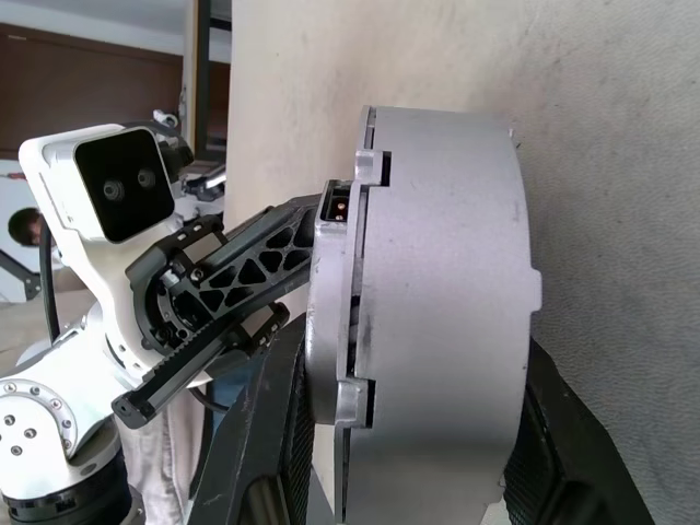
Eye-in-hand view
**Question:** Give me the range from the camera to the surface at (345, 89). Give it in cm. A rough figure will do. Format: JSON
**Answer:** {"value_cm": 25}

**Question:** Hey, which is nearer the camera, the surface at (568, 253) or the surface at (421, 498)? Format: JSON
**Answer:** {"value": "surface at (421, 498)"}

**Question:** Could you estimate how far the surface at (339, 95) is from the camera? Give it in cm. A rough figure will do. Format: JSON
**Answer:** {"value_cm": 25}

**Question:** Relative to the camera, is the surface at (548, 48) farther off than the surface at (479, 219)? Format: JSON
**Answer:** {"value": true}

**Question:** Along the viewing direction, how far away is the surface at (229, 442)? Give it in cm. A rough figure will do. Format: JSON
**Answer:** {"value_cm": 6}

**Question:** Please estimate how far the surface at (345, 89) lies from the surface at (229, 442). Give it in cm. A rough figure will do. Format: JSON
**Answer:** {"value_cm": 22}

**Question:** distance from the surface at (479, 219) to the surface at (568, 253)? Give it in cm. A rough figure will do. Format: JSON
**Answer:** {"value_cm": 5}

**Question:** distance the surface at (548, 48) and the surface at (339, 95)
Give it in cm. A rough figure will do. Format: JSON
**Answer:** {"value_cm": 16}

